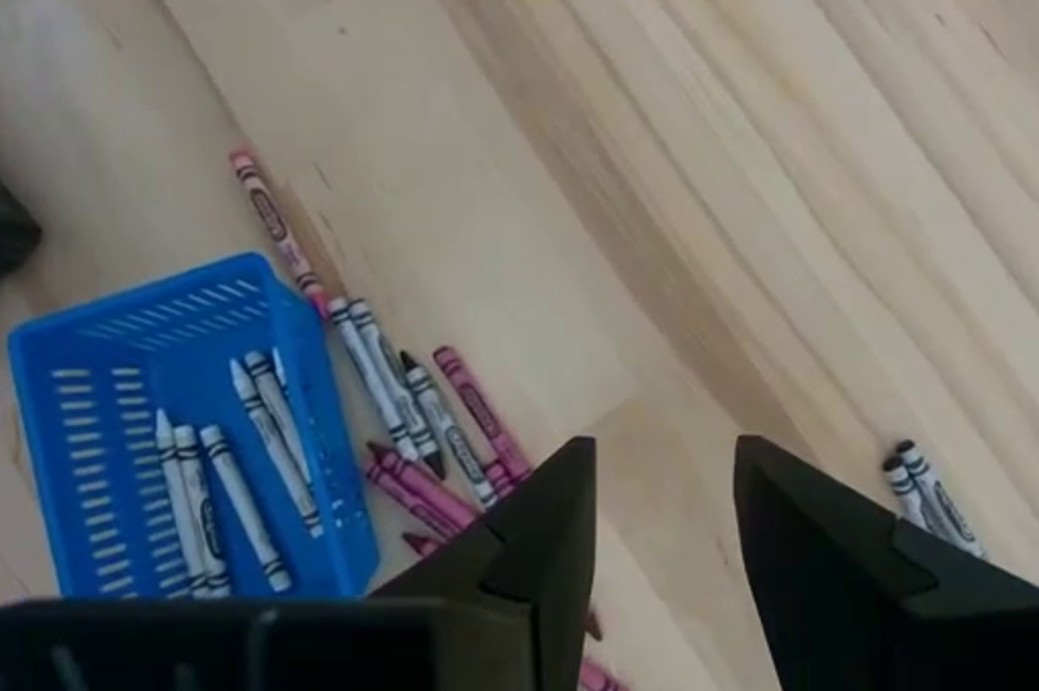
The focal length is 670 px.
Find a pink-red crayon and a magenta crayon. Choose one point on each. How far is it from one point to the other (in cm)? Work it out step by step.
Pink-red crayon: at (242, 158), depth ≈ 31.7 cm
Magenta crayon: at (446, 358), depth ≈ 30.3 cm
Gap in the image plane ≈ 14.1 cm
Depth gap = 31.7 - 30.3 = 1.4 cm
Distance = √(gap in the image plane² + depth gap²) = √(14.1² + 1.4²) = 14.2 cm
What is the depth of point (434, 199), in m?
0.312
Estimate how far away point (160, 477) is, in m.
0.307
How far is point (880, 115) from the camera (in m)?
0.298
